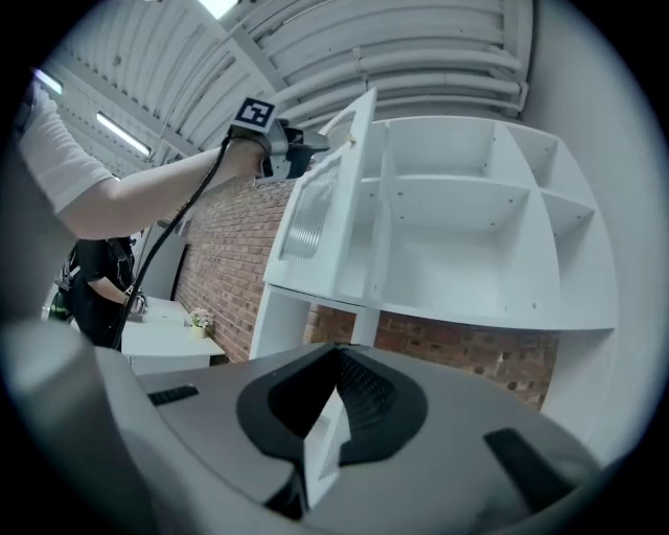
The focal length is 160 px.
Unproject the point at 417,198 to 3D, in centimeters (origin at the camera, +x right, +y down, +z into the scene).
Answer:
(23.8, -19.4, 40.7)

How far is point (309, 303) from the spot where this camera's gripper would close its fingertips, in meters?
0.533

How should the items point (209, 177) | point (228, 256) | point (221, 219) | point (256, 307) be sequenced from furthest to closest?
point (221, 219)
point (228, 256)
point (256, 307)
point (209, 177)

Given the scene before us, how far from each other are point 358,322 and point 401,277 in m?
0.303

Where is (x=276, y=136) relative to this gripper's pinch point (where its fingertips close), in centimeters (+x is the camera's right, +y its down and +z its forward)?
(-8.6, -25.6, 9.4)

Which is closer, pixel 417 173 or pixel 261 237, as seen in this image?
pixel 417 173

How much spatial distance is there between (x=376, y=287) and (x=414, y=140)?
1.955 ft

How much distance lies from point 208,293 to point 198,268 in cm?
46.8

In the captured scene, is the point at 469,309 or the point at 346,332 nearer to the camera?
the point at 469,309

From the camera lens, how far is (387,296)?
0.534 meters

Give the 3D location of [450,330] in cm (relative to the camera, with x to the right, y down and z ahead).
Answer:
(41.0, 23.6, 46.7)

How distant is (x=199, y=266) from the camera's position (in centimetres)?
134.0

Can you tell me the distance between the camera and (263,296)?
435 mm

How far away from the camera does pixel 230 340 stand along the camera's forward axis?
0.875m

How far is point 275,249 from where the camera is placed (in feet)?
1.441

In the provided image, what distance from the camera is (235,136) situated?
0.650ft

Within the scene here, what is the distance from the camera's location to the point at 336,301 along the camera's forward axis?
33.8 cm

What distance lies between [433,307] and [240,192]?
1787mm

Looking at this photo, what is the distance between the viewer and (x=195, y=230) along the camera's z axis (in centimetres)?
169.4

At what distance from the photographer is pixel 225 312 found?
3.155 ft

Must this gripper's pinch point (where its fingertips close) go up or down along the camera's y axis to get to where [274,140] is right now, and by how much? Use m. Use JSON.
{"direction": "up", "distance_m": 0.249}

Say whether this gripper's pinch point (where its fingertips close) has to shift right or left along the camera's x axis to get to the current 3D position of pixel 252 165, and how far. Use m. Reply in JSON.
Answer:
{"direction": "left", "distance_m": 0.141}

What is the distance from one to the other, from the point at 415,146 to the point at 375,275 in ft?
1.907

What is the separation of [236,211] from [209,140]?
169.7 cm

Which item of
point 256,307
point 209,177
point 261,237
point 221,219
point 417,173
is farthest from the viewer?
point 221,219

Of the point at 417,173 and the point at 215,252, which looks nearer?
the point at 417,173

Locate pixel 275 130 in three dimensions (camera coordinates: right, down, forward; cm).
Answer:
(-9.5, -21.3, 19.6)
